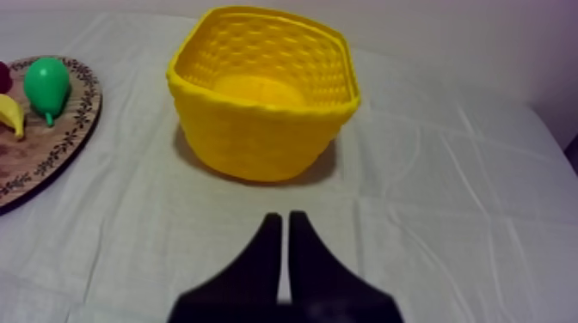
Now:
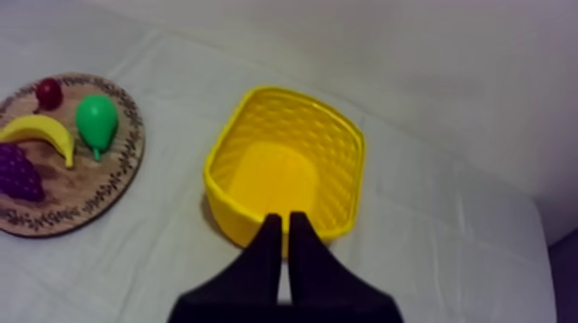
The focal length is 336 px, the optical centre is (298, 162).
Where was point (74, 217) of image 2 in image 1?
[25, 184]
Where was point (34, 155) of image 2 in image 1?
out of view
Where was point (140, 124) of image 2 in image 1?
[95, 82]
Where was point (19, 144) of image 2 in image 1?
out of view
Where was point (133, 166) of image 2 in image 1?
[90, 119]
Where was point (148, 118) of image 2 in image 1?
[104, 80]
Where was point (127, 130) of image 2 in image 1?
[82, 90]
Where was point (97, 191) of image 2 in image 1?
[51, 152]
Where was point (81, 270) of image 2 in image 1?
[36, 242]
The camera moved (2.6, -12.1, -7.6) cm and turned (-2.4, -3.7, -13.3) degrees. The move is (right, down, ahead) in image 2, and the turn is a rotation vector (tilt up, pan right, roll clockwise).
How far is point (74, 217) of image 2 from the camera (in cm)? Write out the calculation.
Match in image 1: (25, 184)
Lens distortion: too large to triangulate
Depth: about 35.0 cm
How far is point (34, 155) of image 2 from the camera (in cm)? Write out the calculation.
Match in image 1: out of view, so can't triangulate
Depth: about 38.1 cm
